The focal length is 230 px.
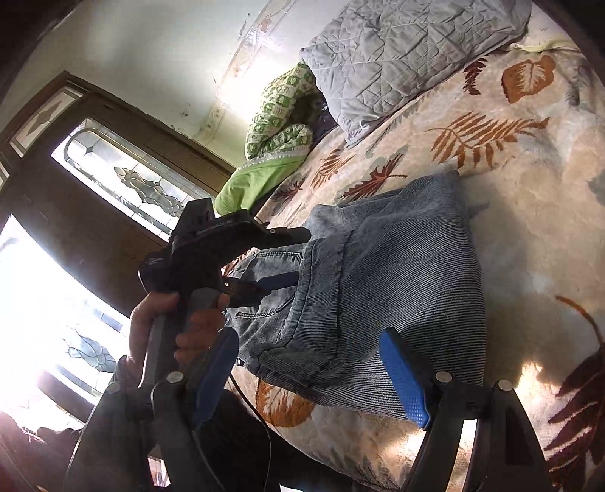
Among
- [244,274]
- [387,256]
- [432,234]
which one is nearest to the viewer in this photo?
[432,234]

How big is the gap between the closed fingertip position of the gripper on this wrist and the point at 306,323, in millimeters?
83

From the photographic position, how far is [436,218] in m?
0.15

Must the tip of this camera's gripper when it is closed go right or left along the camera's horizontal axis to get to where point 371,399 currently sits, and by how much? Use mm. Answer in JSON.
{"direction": "right", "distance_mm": 37}

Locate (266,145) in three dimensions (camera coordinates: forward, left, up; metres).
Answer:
(0.669, 0.129, 0.389)

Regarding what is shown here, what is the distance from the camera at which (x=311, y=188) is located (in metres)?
0.51

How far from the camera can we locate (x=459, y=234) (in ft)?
0.42

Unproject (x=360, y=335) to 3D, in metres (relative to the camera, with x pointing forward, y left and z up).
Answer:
(0.161, -0.039, -0.050)

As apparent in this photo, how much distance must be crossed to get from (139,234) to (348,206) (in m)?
1.05

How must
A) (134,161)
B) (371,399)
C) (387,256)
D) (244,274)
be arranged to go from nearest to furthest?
(371,399) < (387,256) < (244,274) < (134,161)

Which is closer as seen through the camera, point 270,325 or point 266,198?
point 270,325

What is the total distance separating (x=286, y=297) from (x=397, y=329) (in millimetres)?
173

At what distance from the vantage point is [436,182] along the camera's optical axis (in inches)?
6.90

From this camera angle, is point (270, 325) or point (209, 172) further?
point (209, 172)

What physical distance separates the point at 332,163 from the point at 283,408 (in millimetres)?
497

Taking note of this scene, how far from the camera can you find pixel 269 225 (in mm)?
665

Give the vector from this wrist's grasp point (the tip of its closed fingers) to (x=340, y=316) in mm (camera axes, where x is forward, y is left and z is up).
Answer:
(55, -27, -4)

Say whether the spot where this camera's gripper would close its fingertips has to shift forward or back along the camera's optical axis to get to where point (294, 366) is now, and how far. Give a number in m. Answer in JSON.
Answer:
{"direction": "forward", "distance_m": 0.046}

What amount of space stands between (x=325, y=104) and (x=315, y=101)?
1.99 inches

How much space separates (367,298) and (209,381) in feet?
0.42

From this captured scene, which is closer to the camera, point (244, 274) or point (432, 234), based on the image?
point (432, 234)

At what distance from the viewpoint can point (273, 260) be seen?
0.35 m

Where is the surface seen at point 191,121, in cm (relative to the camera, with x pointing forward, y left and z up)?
(107.8, 70.3, 88.4)

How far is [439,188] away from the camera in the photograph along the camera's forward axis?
0.17 metres

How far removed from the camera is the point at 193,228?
19.1 cm

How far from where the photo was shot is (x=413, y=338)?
11.8 centimetres

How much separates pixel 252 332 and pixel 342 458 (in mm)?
198
